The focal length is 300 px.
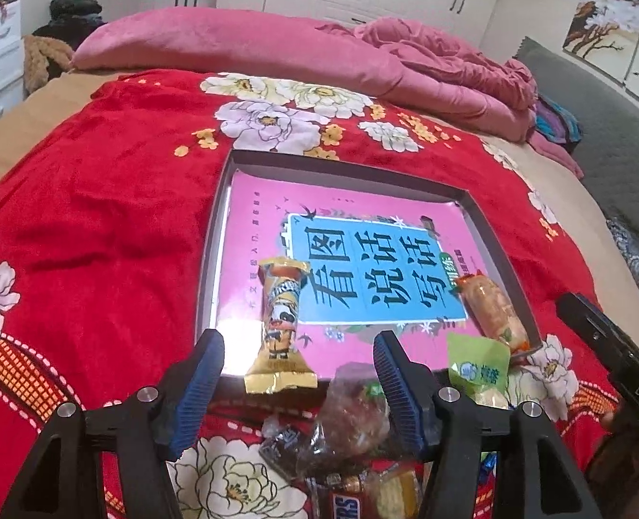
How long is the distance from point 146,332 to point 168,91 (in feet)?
1.278

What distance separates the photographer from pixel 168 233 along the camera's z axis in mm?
225

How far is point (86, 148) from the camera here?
0.262m

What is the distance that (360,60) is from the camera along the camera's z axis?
22.42 inches

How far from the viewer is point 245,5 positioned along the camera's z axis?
1693mm

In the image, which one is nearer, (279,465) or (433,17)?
(279,465)

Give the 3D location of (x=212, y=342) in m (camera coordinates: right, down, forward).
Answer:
(-0.040, 0.031, 0.104)

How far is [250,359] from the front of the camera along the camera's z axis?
18.7 cm

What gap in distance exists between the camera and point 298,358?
15.8cm

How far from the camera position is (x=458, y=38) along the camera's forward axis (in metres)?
0.737

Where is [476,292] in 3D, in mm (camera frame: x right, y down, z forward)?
(151, 32, 257)

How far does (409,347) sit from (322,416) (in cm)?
10.3

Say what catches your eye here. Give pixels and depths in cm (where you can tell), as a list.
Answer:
- shallow grey tray [216,237]: 23.1 cm
- clear bag [351,415]
- pink duvet [260,44]: 49.1 cm
- green packet [477,369]: 17.7 cm
- red blanket [91,237]: 20.3 cm
- gold-wrapped snack [281,323]: 16.7 cm

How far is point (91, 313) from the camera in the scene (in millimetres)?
164

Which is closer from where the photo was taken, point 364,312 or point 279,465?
point 279,465

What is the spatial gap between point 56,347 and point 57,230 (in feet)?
0.389

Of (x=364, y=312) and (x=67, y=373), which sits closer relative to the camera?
(x=67, y=373)

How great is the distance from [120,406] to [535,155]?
133.0 centimetres
